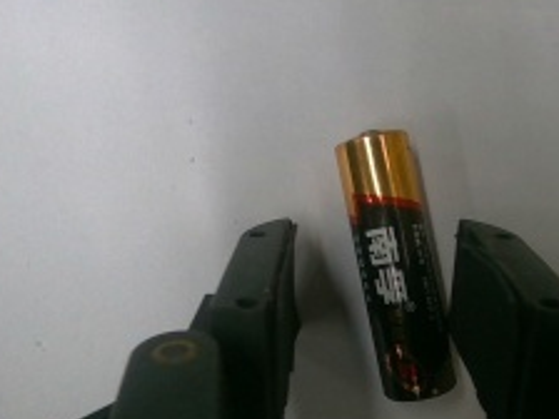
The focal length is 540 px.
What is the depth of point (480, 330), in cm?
8.3
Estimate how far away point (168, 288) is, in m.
0.110
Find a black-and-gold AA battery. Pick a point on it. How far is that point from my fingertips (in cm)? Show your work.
Where the fingertips would meet: at (373, 283), depth: about 11.2 cm
Black-and-gold AA battery: at (378, 168), depth: about 9.8 cm
Ahead = object depth - fingertip depth = 9.8 - 11.2 = -1.4 cm
Right of the fingertips: about 0.0 cm
Down from the fingertips: about -2.2 cm
Straight-line distance = sqrt(ahead^2 + right^2 + down^2) = sqrt((-1.4)^2 + 0.0^2 + (-2.2)^2) = 2.6 cm
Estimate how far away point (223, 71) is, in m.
0.109
